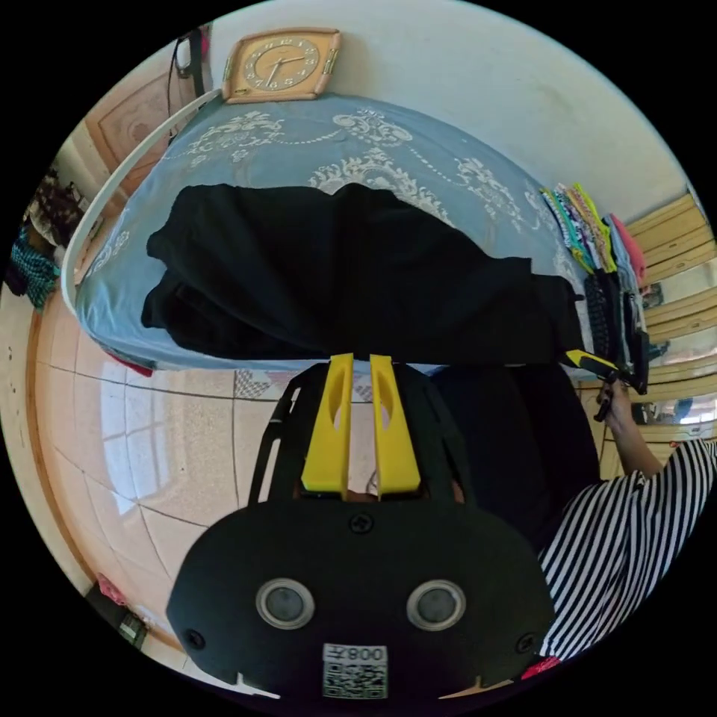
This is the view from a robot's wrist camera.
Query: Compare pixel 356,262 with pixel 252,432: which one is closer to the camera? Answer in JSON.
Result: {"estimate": "pixel 356,262"}
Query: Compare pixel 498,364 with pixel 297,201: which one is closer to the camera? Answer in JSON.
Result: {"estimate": "pixel 297,201"}
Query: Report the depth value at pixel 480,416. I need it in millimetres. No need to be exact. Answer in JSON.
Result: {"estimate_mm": 379}
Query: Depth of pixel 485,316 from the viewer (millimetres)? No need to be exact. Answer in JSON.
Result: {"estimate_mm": 401}
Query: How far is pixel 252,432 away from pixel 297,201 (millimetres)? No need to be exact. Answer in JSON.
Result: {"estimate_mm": 924}
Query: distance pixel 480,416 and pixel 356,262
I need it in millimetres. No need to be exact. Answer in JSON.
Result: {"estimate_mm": 380}
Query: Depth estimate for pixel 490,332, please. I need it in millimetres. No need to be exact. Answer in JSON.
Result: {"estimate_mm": 408}
